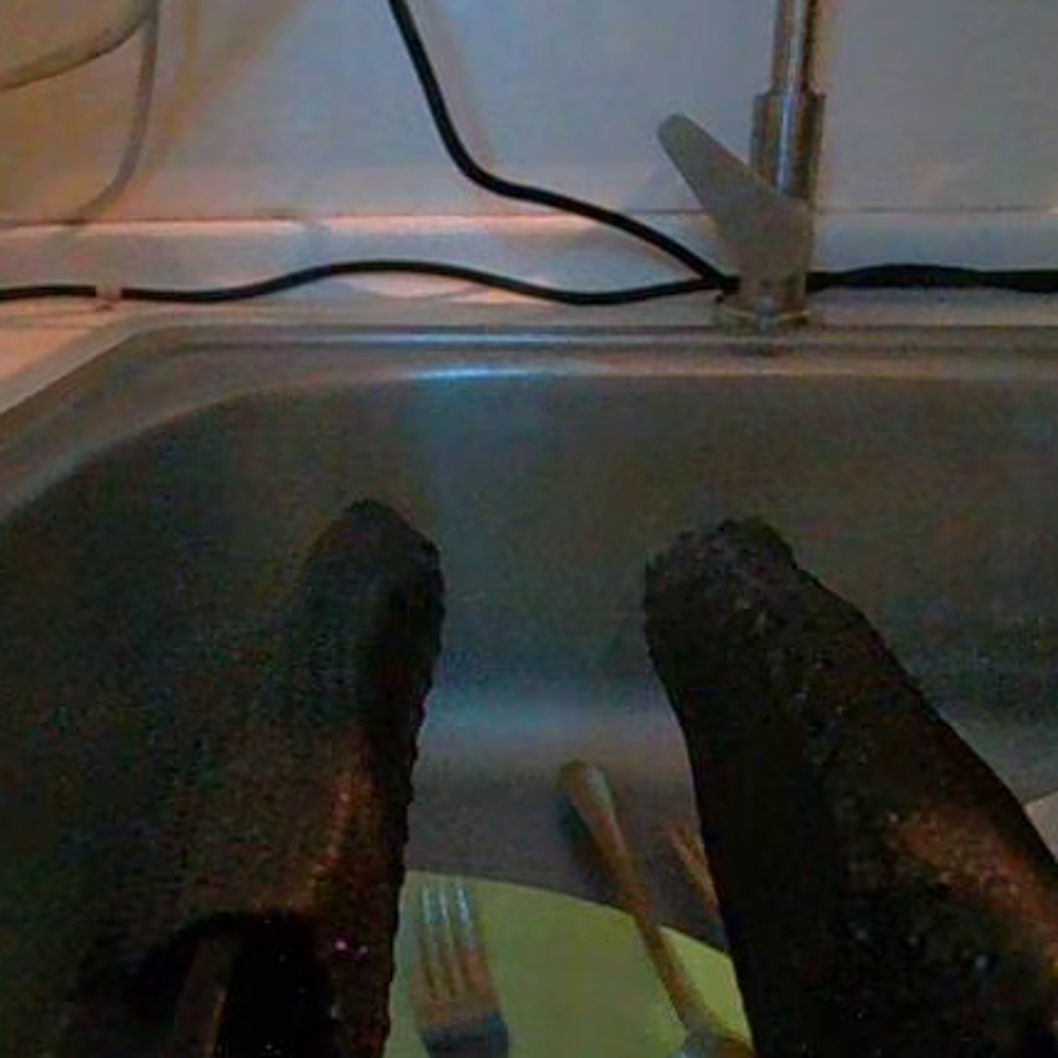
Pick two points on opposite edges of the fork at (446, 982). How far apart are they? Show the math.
Actual size ≈ 2.4 cm
Opposite edges: (411, 992), (487, 972)
Size in the image = √((487 − 411)² + (992 − 972)²) = 79 px
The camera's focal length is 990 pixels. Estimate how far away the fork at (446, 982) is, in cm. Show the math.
Depth = focal length × actual size ÷ size in the image = 990 × 2.4 ÷ 79 = 30.1 cm
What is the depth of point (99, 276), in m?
0.466
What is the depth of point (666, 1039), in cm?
29.2
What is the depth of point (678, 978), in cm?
31.2
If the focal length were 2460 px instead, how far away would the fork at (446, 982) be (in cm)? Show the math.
Depth = focal length × actual size ÷ size in the image = 2460 × 2.4 ÷ 79 = 74.7 cm
